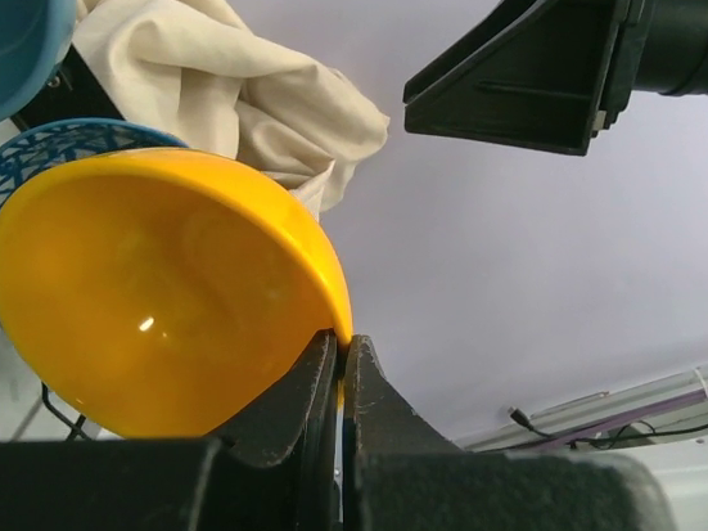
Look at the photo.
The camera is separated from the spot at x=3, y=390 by 21.8cm.
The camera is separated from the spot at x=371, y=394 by 9.8cm.
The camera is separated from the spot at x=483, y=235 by 55.8cm.
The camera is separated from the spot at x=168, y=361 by 19.1cm.
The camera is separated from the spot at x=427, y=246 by 56.8cm.
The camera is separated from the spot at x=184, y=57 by 29.6cm.
